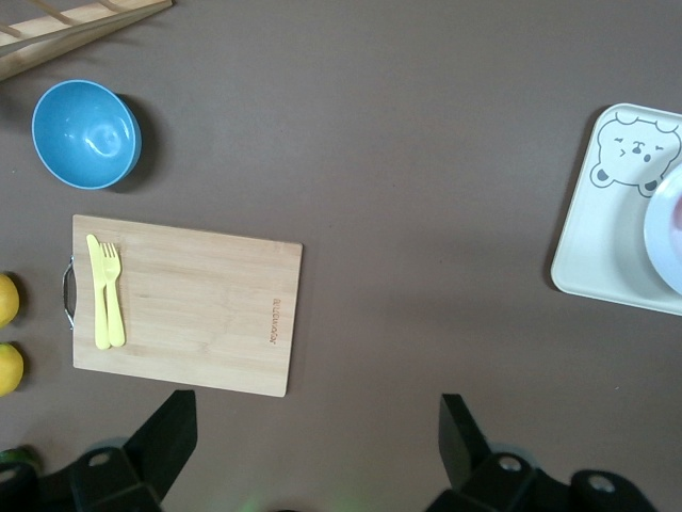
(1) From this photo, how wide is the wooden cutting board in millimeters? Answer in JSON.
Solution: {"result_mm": 325}
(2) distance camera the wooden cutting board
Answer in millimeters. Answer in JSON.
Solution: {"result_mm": 604}
